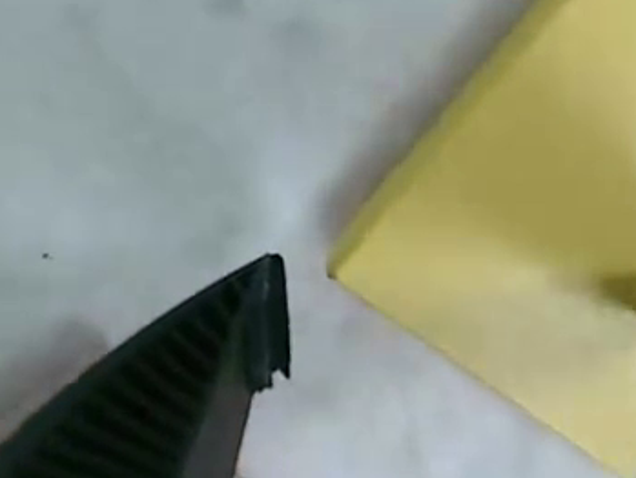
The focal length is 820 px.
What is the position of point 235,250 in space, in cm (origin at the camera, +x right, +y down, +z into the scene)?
(-1.4, 0.2, 13.7)

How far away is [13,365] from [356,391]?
60mm

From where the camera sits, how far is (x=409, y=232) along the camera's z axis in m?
0.128

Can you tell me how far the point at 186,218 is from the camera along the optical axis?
13.5cm

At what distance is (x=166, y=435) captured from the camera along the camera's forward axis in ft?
0.308

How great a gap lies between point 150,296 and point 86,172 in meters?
0.024

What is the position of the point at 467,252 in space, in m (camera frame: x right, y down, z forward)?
(0.023, 0.002, 0.129)

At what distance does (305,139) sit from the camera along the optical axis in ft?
0.423

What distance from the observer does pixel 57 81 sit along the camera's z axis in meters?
0.126

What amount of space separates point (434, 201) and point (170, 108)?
0.043 m

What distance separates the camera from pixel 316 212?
0.440 feet

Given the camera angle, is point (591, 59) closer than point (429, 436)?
Yes

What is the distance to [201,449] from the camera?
9.7 centimetres

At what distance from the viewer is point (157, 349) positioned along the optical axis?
4.21 inches

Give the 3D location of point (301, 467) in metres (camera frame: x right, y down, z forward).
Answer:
(-0.003, 0.042, 0.156)

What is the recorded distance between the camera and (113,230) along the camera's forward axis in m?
0.136

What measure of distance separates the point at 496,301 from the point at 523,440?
0.111 feet

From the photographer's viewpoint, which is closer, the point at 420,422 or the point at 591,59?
the point at 591,59
